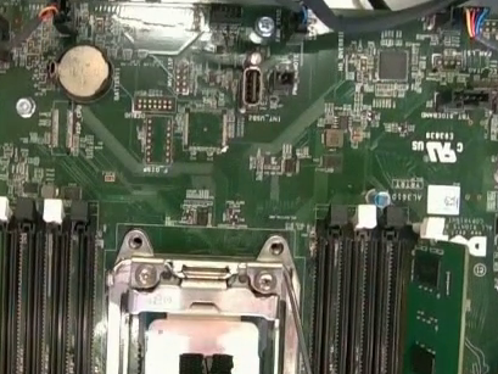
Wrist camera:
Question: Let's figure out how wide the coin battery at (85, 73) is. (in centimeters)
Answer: Roughly 2.2 cm.

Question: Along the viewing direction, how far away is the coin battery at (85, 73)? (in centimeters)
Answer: Roughly 18.7 cm.

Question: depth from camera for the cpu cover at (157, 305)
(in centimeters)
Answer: Roughly 18.6 cm.

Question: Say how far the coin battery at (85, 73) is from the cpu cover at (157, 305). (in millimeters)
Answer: Roughly 93 mm.

